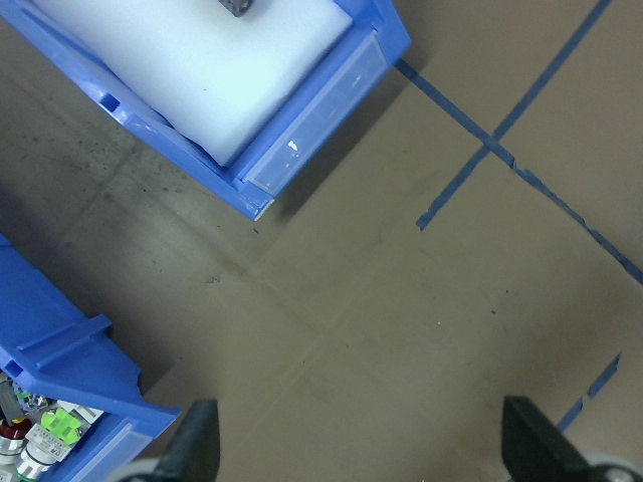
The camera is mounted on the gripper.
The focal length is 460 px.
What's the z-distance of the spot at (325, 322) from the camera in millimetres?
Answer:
Roughly 447 millimetres.
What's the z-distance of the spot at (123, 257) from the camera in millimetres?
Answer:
Roughly 438 millimetres.
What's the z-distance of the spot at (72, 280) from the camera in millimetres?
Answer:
Roughly 437 millimetres.
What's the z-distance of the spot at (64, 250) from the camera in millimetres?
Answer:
Roughly 435 millimetres.
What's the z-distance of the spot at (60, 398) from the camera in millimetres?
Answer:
Roughly 325 millimetres.
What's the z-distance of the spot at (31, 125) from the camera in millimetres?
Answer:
Roughly 426 millimetres.
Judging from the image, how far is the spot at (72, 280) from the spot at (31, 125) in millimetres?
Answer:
That's roughly 148 millimetres.
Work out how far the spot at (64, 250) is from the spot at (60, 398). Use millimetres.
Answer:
161 millimetres
